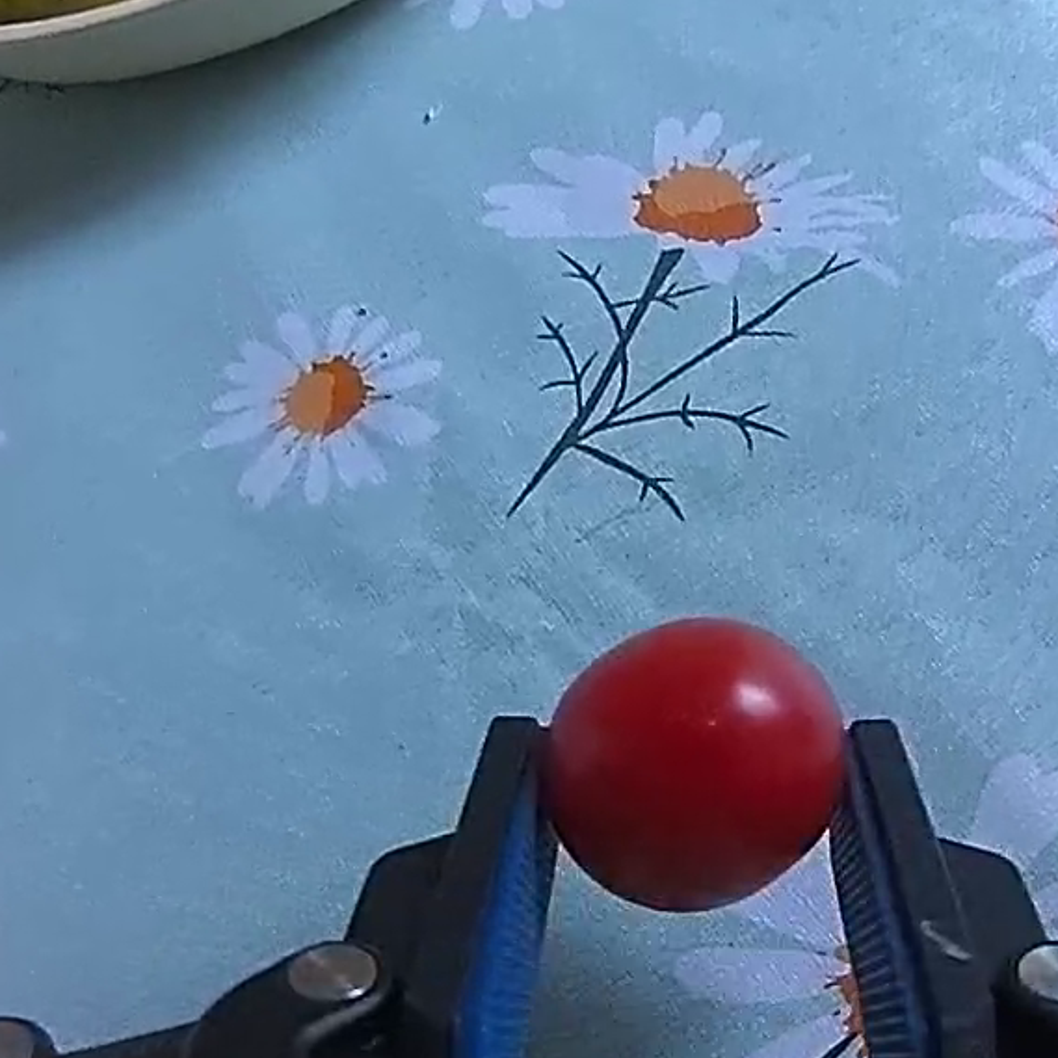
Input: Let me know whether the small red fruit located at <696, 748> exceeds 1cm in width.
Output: Yes.
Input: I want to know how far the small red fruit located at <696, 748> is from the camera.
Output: 10.1cm.
